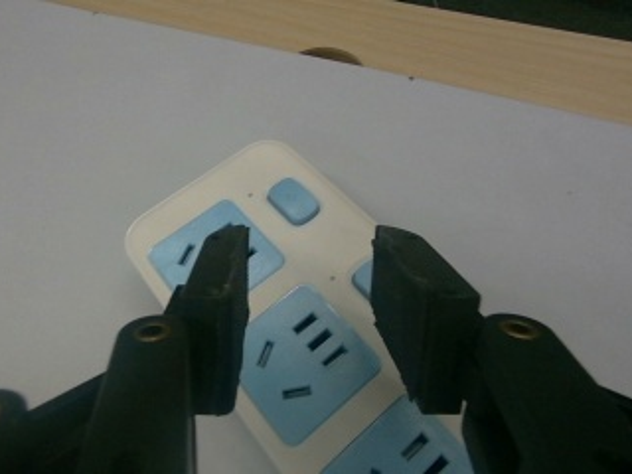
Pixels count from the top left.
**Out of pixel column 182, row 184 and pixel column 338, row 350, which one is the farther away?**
The farther one is pixel column 182, row 184.

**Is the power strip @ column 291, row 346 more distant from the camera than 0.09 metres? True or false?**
true

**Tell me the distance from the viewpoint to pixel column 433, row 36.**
Roughly 0.246 metres from the viewpoint.

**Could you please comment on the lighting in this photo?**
Rather dim and soft

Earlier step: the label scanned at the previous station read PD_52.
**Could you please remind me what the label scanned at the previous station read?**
PD_52

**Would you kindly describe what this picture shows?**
A dark two-fingered gripper is positioned over a white power strip with light blue sockets and buttons, lying on a light grey surface with a wooden edge behind it.

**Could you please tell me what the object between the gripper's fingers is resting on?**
It is resting on a plain, light grey surface.

